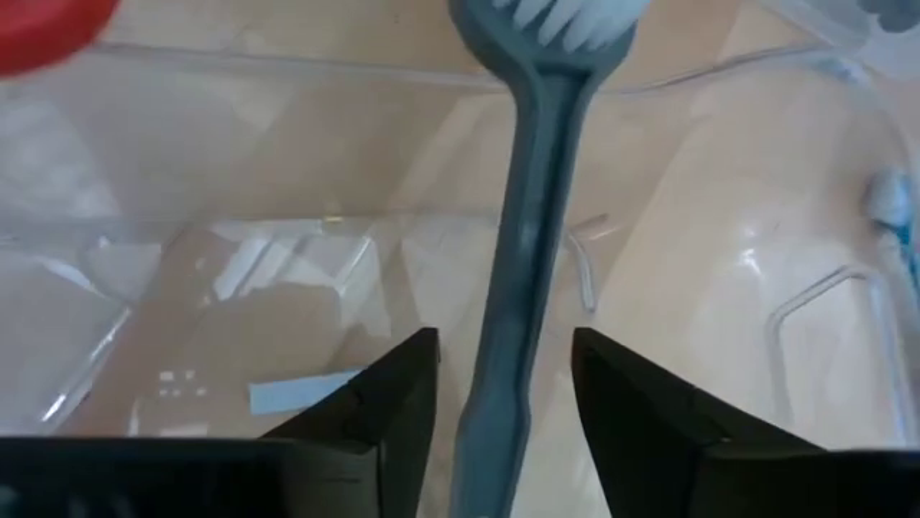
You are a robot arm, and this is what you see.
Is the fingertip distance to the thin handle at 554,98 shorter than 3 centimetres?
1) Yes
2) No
2

